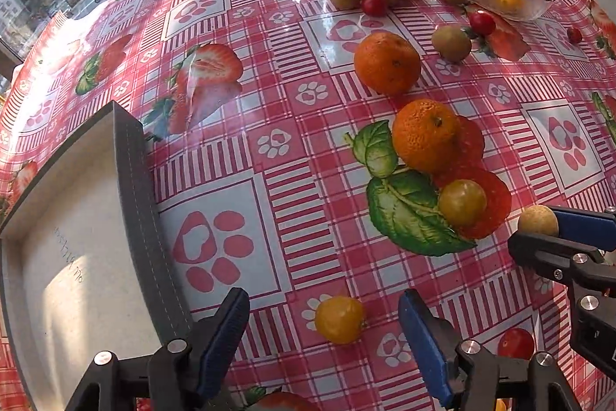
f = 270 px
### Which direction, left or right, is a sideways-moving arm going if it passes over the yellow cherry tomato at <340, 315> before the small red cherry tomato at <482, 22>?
Right

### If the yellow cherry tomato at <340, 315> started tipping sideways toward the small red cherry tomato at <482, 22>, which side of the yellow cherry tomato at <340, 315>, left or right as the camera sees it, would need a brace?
Right

